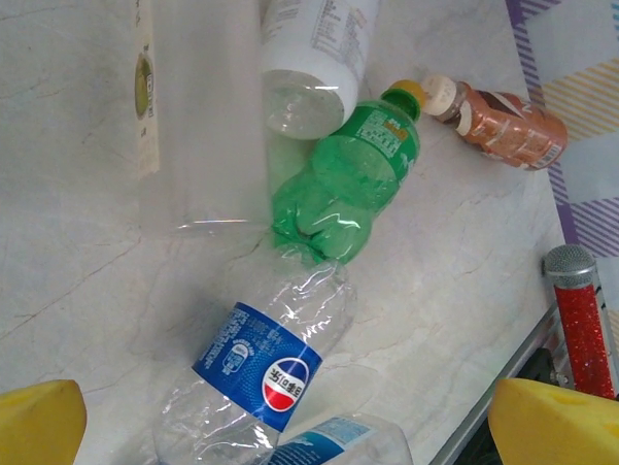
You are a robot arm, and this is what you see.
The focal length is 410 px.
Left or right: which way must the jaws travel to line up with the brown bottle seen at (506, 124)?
Right.

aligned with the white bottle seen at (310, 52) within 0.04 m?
No.

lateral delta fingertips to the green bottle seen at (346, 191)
Right: 0.035 m.

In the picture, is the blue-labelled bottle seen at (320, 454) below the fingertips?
Yes.

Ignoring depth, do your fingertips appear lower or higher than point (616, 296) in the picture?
Lower.

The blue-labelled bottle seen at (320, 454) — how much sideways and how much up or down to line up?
Right: 0.020 m / down: 0.129 m.

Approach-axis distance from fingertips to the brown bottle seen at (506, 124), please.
About 0.303 m.

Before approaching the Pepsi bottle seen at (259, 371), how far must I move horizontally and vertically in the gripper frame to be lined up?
Left: 0.012 m / down: 0.062 m.

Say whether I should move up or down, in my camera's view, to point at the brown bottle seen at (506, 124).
Up.

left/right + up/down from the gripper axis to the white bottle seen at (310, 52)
Right: 0.013 m / up: 0.072 m.

